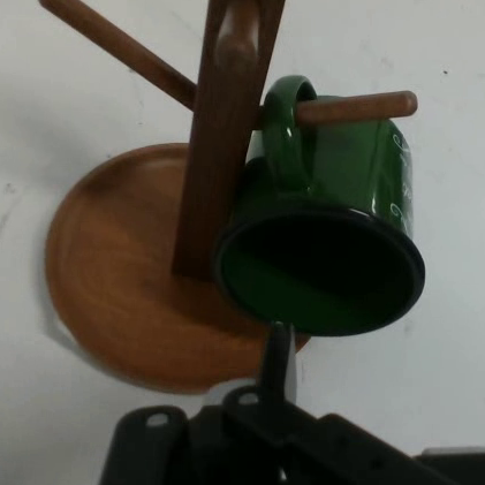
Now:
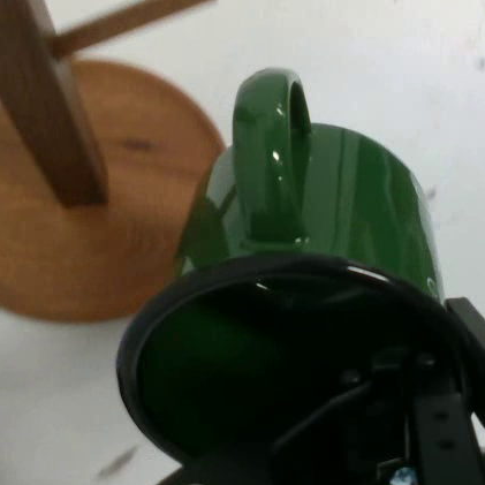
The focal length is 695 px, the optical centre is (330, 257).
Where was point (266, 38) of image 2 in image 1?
hidden
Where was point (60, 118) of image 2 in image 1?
[230, 179]
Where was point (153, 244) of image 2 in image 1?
[241, 332]
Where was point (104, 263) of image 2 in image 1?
[191, 334]
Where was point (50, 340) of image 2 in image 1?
[114, 393]
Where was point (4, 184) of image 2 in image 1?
[126, 237]
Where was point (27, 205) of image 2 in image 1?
[140, 261]
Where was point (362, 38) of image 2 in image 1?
[472, 213]
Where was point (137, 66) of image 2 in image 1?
hidden
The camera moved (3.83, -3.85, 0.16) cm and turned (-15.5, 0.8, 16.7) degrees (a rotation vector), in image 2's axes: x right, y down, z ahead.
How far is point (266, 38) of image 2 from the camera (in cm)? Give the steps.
Same point in image 1: hidden, so can't triangulate
Depth ≈ 42.6 cm
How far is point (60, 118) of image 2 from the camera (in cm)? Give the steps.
Same point in image 1: (230, 179)
Lens distortion: small
With the camera's turn undone = (230, 179) rotated by (15.5, -0.8, -16.7) degrees = (165, 17)
Disparity in x = 165 - 60 = 105 px
Pixels from centre = 165 - 330 = -165 px
Depth = (focal length · move right - pixels from centre · move ahead) / disparity = (695 · 3.83 - (-165) · 0.16) / 105 = (2661.85 - (-26.4)) / 105 = 2688.25 / 105 = 25.6 cm
